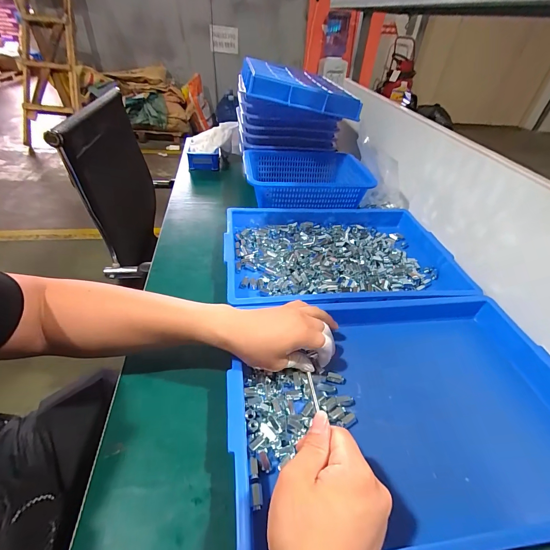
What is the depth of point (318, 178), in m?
0.722
